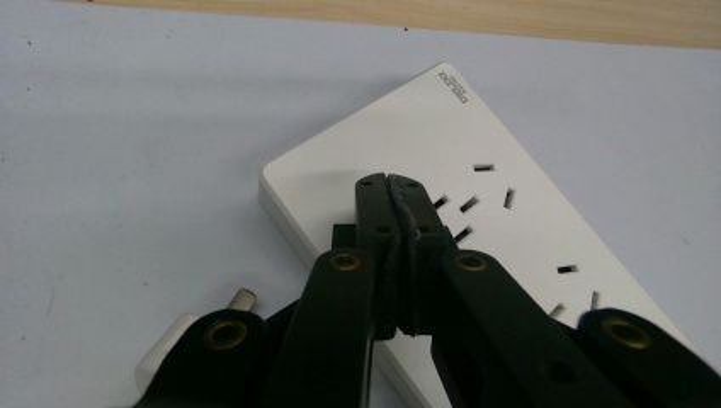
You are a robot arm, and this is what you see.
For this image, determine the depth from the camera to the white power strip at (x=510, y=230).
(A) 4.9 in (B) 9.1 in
(A) 4.9 in

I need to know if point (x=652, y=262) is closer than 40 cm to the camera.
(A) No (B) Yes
(B) Yes

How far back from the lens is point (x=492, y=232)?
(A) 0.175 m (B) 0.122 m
(B) 0.122 m

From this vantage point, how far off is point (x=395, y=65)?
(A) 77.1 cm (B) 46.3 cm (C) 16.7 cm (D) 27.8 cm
(C) 16.7 cm

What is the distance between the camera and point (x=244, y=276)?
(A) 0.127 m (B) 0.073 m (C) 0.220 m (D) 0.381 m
(A) 0.127 m

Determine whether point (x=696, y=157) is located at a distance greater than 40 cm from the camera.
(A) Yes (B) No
(B) No

